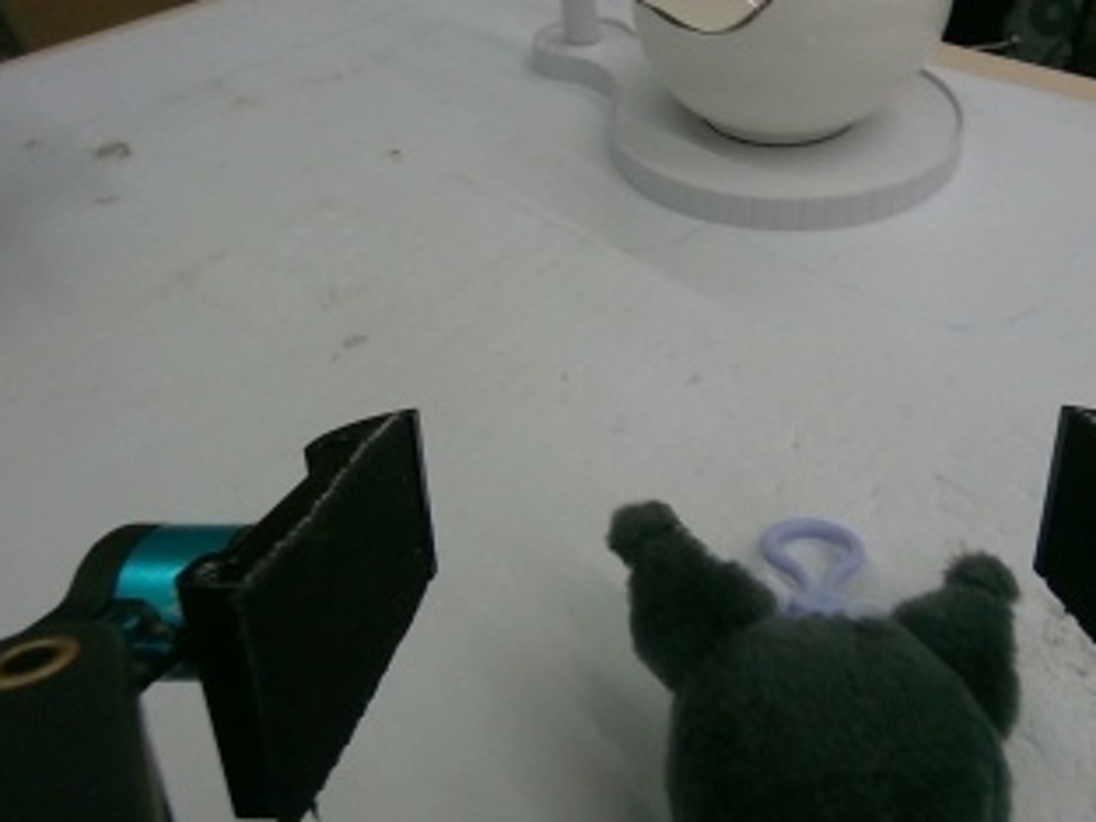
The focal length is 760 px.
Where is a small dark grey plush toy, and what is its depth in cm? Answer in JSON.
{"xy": [842, 715], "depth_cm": 12.6}
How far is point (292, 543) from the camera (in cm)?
7.0
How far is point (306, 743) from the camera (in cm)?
7.1
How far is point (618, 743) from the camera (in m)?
0.176
